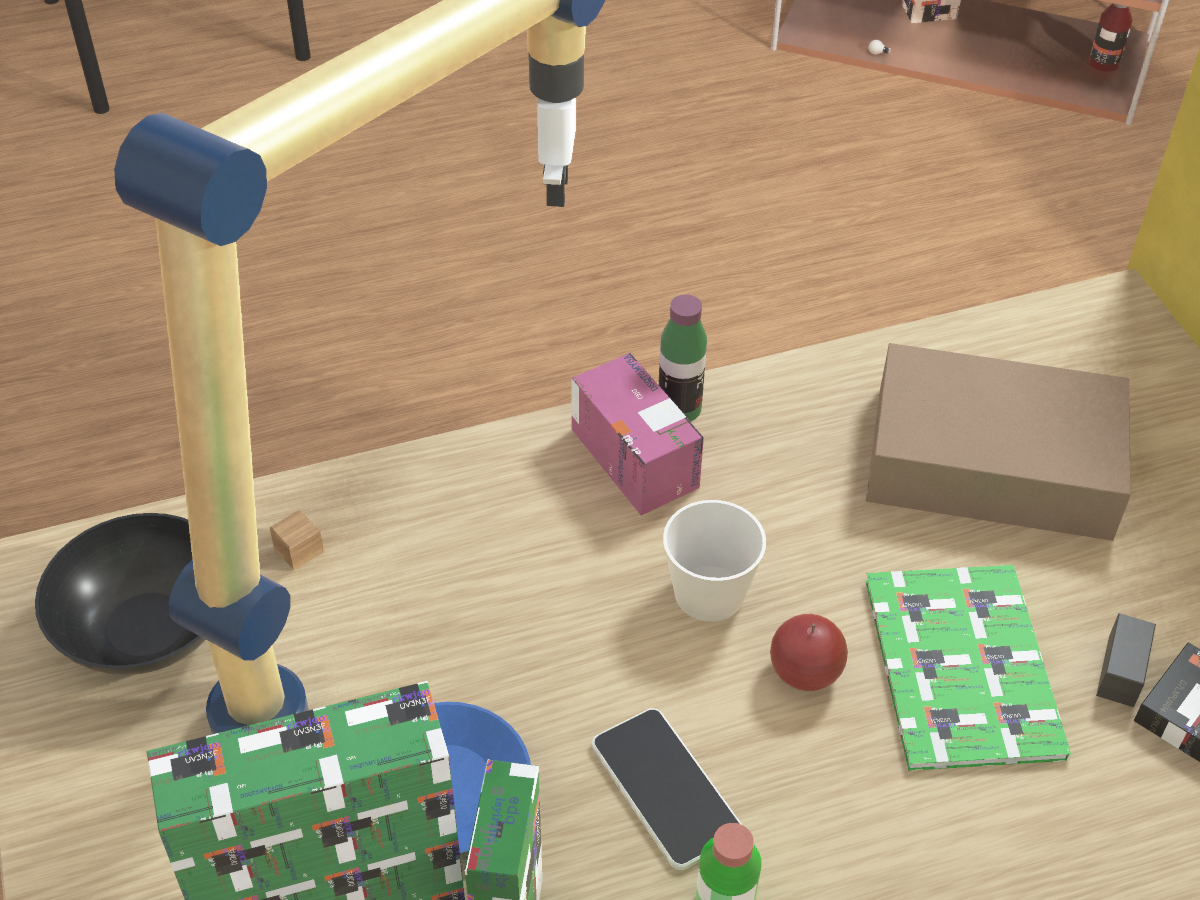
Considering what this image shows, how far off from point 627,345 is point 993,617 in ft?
3.928

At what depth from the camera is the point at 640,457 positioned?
153.4cm

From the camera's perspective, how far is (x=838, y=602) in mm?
1519

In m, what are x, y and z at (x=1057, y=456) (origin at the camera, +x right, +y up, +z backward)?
(0.426, -0.006, -1.548)

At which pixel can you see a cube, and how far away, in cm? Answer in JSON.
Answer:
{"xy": [296, 539], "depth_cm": 152.0}

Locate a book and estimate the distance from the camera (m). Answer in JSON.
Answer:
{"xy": [965, 668], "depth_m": 1.459}

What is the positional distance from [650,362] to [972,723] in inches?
48.94

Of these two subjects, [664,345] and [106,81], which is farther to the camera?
[106,81]

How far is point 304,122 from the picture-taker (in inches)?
43.03

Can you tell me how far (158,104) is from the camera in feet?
9.863

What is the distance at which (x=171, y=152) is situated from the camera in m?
1.018

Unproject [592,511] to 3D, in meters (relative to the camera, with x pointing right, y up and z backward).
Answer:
(-0.007, -0.059, -1.588)

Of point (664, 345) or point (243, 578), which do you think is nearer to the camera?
point (243, 578)

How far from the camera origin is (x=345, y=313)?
2651 mm

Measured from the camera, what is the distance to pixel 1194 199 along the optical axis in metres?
1.689

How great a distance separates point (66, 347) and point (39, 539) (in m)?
1.106

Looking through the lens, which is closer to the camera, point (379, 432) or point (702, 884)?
point (702, 884)

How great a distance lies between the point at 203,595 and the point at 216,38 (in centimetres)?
211.7

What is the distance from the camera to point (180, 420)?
45.58 inches
